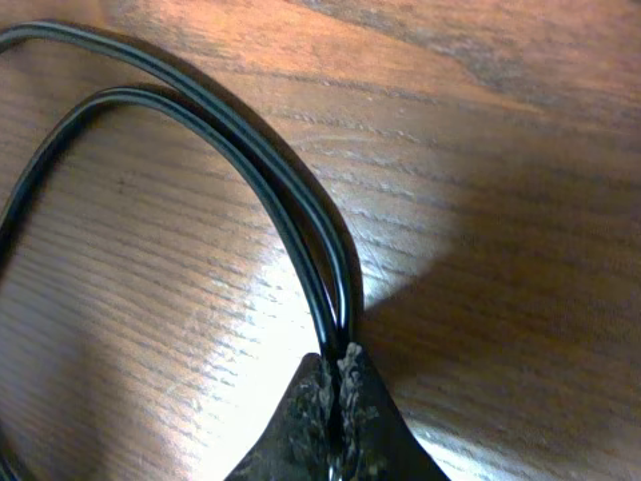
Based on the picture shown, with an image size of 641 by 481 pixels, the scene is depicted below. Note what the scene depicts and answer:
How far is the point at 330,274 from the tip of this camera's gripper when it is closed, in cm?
2.7

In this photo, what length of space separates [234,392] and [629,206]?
9.5 cm

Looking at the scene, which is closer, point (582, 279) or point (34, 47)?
point (582, 279)

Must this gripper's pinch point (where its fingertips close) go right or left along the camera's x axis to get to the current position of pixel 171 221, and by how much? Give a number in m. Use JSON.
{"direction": "left", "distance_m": 0.039}

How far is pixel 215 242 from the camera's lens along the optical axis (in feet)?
0.351

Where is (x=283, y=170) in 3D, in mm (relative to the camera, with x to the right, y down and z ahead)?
(-8, -16, 96)

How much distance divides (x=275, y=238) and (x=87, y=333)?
0.224 ft

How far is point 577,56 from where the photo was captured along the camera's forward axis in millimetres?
76

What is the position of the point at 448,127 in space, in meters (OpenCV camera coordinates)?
(0.025, -0.022, 0.085)

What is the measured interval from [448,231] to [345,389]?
0.121 ft

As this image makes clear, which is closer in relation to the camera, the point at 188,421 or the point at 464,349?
the point at 464,349

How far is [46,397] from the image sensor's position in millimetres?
136

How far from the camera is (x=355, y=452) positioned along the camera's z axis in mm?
58

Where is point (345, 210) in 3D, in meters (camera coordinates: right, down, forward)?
(0.005, -0.007, 0.094)

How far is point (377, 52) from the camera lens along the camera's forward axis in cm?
8.8

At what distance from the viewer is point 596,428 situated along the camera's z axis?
0.082m

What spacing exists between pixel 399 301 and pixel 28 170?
0.111m

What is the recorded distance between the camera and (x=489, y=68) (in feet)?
0.265

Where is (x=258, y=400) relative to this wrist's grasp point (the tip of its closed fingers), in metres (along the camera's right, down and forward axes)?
(-0.017, 0.005, 0.013)

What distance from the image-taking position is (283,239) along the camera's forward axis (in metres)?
0.097

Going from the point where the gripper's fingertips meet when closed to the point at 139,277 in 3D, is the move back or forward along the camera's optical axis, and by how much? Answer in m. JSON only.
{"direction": "forward", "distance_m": 0.022}

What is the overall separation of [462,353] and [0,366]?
0.145 meters

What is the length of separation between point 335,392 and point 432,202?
0.041 m

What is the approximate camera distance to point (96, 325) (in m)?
0.124
